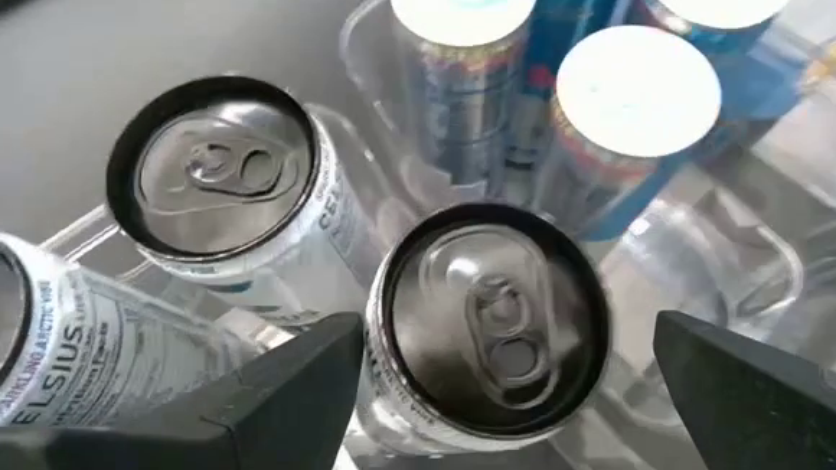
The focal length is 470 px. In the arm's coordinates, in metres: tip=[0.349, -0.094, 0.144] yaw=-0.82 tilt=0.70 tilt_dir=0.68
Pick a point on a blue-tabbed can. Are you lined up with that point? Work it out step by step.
Blue-tabbed can: at (463, 25)
Going straight down, the gripper lands at: (508, 334)
Gap right in the picture: about -0.009 m
Gap up in the picture: about 0.111 m
Picture right, in the arm's axes = (cos(yaw), sin(yaw)) = (cos(-0.82), sin(-0.82)) = (0.682, -0.731)
Picture up, in the arm's axes = (-sin(yaw), cos(yaw)) = (0.731, 0.682)
Move = gap right * picture right + gap up * picture up = -0.009 * (0.682, -0.731) + 0.111 * (0.731, 0.682) = (0.075, 0.082) m
Goal = tip + move = (0.349, -0.094) + (0.075, 0.082) = (0.424, -0.012) m
Distance to move = sqrt(0.075^2 + 0.082^2) = 0.111 m
Lined up (within 0.02 m)? 0.111 >= 0.02, so no
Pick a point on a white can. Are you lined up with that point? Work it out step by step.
White can: at (235, 204)
Going straight down, the gripper lands at: (508, 334)
Gap right in the picture: about -0.068 m
Gap up in the picture: about 0.033 m
Picture right, in the arm's axes = (cos(yaw), sin(yaw)) = (cos(-0.82), sin(-0.82)) = (0.682, -0.731)
Picture up, in the arm's axes = (-sin(yaw), cos(yaw)) = (0.731, 0.682)
Move = gap right * picture right + gap up * picture up = -0.068 * (0.682, -0.731) + 0.033 * (0.731, 0.682) = (-0.022, 0.072) m
Goal = tip + move = (0.349, -0.094) + (-0.022, 0.072) = (0.327, -0.022) m
Distance to move = sqrt((-0.022)^2 + 0.072^2) = 0.075 m
Lined up (within 0.02 m)? 0.075 >= 0.02, so no
